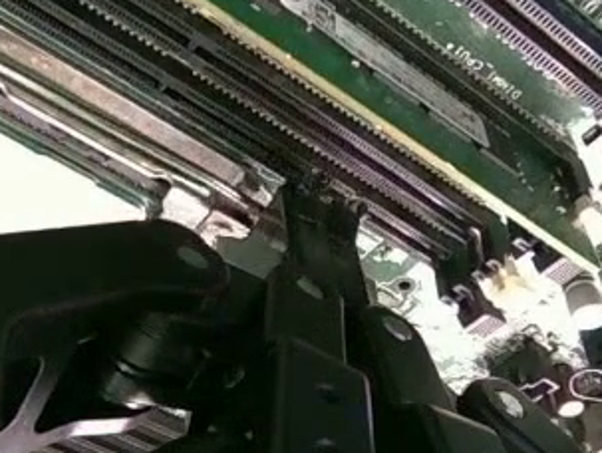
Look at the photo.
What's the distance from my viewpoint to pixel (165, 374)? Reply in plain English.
The camera is 11.1 cm from pixel (165, 374).
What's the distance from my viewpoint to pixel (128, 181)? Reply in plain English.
The camera is 15.9 cm from pixel (128, 181).
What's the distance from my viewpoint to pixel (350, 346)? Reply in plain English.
The camera is 12.4 cm from pixel (350, 346).
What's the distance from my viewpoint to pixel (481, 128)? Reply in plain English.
The camera is 13.7 cm from pixel (481, 128).
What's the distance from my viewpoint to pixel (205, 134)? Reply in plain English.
The camera is 15.6 cm from pixel (205, 134).
